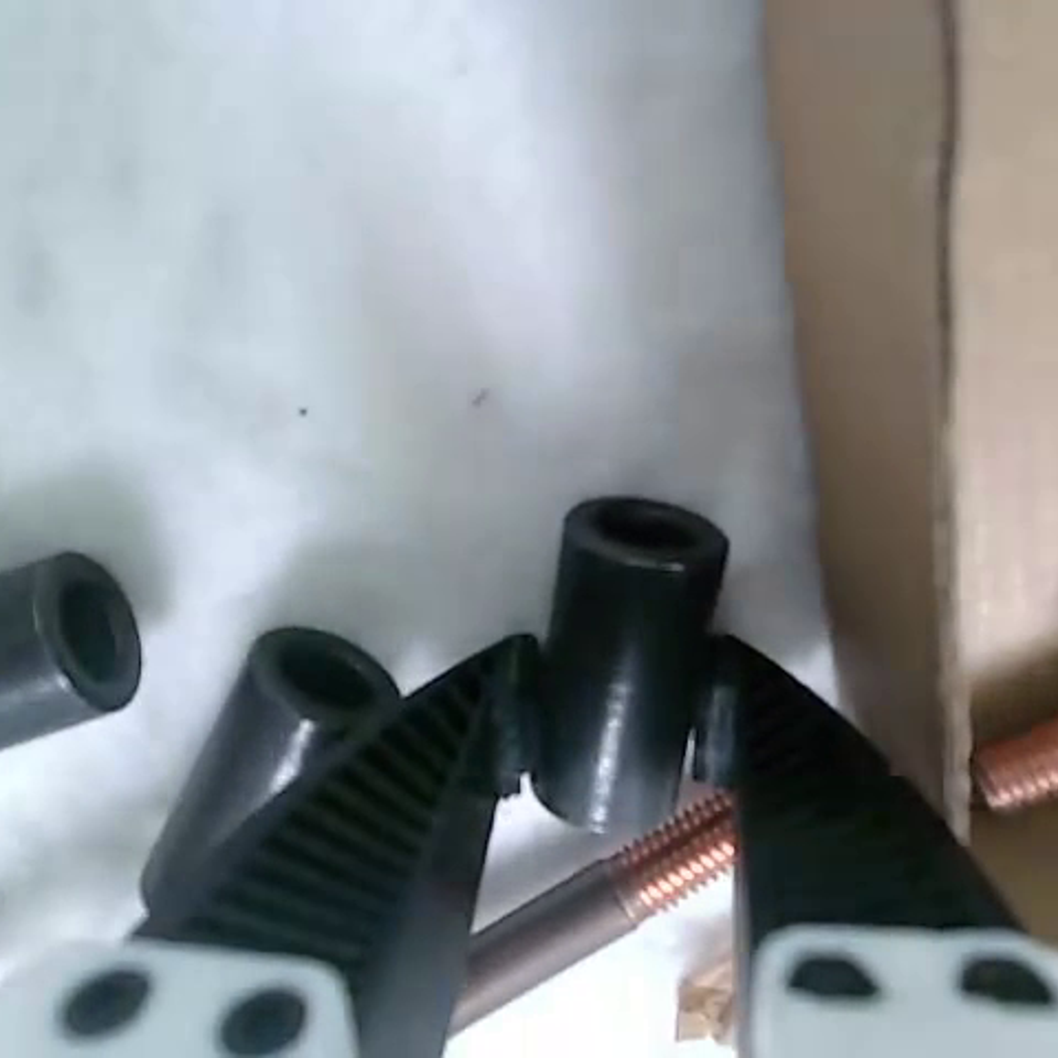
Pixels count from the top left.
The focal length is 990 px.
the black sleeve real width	0.02 meters
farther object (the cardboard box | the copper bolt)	the copper bolt
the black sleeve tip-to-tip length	0.04 meters
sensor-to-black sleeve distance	0.12 meters
